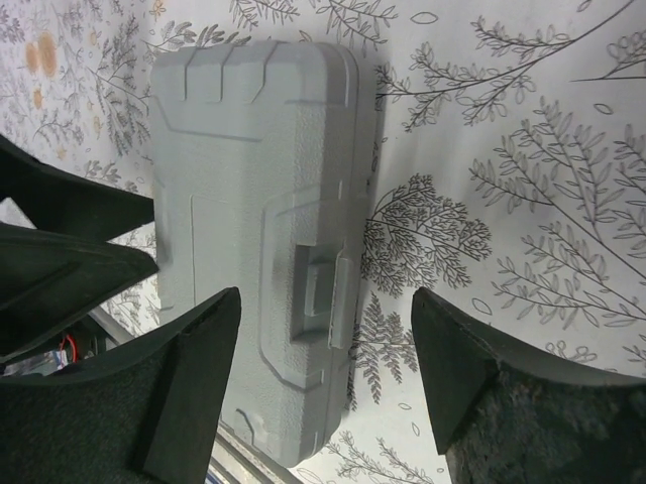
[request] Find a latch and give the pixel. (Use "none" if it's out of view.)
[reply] x=323, y=286
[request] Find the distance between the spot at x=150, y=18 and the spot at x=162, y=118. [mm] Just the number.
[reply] 120
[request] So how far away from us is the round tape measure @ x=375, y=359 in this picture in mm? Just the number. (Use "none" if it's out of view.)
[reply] none
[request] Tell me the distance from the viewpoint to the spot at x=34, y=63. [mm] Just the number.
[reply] 393
